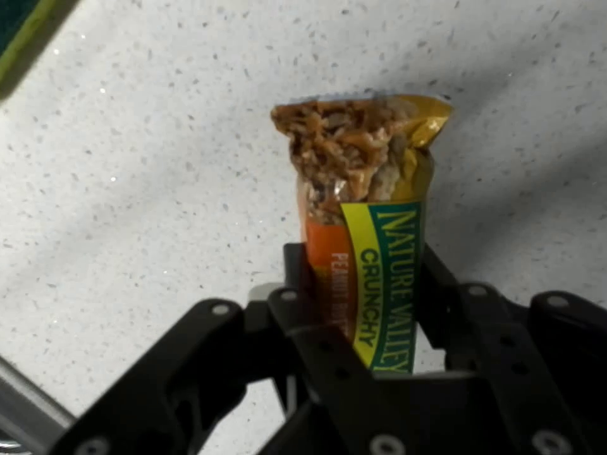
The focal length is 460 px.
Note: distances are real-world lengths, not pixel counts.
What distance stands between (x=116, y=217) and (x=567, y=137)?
201 mm

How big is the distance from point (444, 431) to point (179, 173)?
0.511ft

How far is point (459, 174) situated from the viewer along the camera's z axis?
206mm

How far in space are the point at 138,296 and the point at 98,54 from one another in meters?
0.116

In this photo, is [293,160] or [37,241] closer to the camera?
[293,160]

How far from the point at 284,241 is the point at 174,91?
83 mm

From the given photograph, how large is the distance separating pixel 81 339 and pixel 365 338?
0.549ft

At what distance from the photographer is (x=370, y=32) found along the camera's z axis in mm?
180

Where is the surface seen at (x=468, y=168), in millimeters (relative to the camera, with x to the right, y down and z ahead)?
(71, -26, 205)

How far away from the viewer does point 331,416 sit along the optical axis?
0.076 m

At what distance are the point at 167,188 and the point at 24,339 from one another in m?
0.125

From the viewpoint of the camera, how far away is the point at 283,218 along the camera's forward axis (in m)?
0.214

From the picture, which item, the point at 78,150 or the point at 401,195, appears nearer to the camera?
the point at 401,195

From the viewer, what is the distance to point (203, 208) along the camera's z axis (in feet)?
0.691

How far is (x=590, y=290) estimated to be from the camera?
231 millimetres

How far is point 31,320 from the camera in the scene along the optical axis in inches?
9.30

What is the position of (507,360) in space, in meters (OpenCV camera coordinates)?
(0.040, 0.026, 0.093)

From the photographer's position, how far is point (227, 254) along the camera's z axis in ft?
0.725

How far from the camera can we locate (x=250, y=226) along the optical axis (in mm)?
215

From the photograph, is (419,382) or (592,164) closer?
(419,382)

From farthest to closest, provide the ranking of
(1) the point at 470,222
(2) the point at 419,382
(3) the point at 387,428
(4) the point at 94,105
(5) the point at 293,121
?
(1) the point at 470,222
(4) the point at 94,105
(5) the point at 293,121
(2) the point at 419,382
(3) the point at 387,428

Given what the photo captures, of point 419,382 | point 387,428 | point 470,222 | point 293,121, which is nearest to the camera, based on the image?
point 387,428

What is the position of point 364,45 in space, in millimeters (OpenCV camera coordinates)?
(24, -71, 182)
